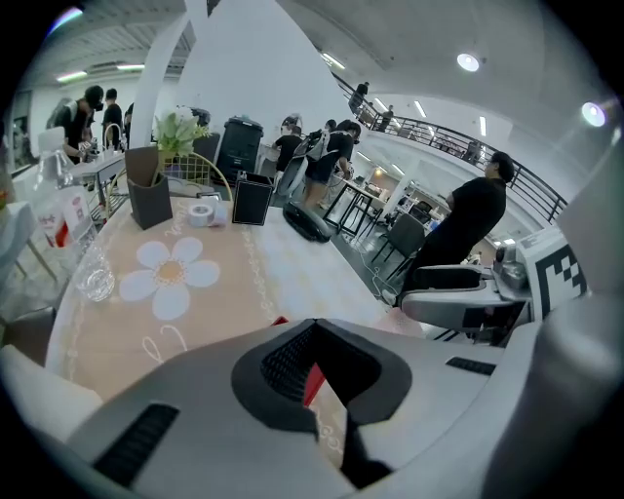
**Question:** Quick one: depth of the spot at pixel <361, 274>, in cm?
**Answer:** It's 167.5 cm away.

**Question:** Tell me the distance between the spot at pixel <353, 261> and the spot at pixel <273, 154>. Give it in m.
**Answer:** Estimated: 2.335 m.

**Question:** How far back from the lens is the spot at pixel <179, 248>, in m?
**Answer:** It's about 0.228 m away.

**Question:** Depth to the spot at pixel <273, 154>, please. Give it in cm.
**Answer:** Estimated at 238.6 cm.

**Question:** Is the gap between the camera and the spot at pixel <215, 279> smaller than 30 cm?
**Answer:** Yes.

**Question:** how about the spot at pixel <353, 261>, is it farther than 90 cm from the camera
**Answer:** Yes.

